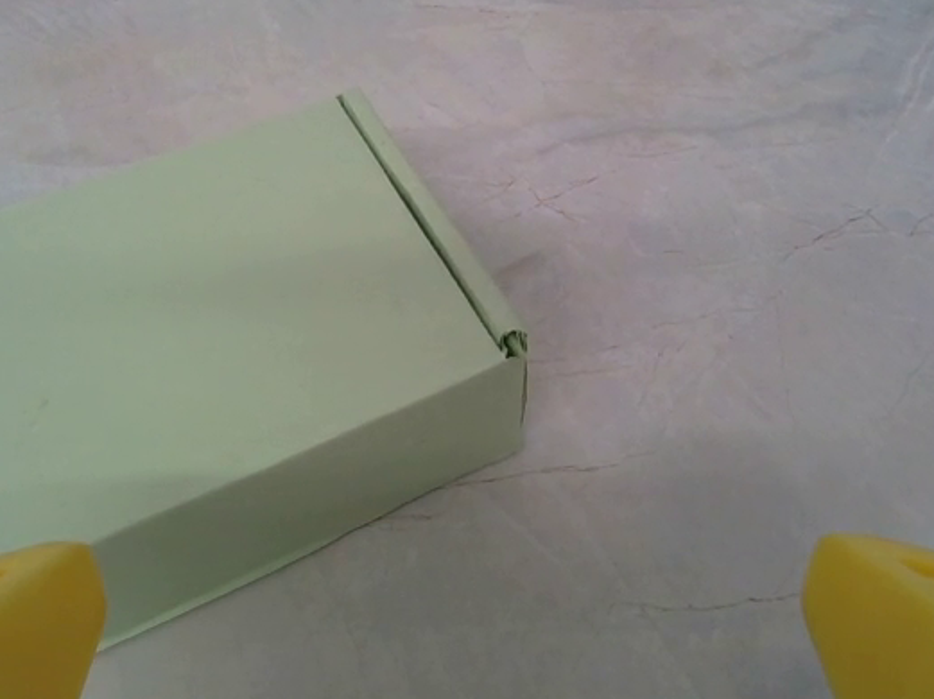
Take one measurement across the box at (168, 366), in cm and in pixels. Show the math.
Physical size ~ 10.8 cm
Edges: (105, 177), (241, 585)
Size in the image = sqrt((241 - 105)**2 + (585 - 177)**2) = 430 px
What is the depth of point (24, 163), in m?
0.259
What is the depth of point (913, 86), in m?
0.249
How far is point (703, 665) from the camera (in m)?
0.140
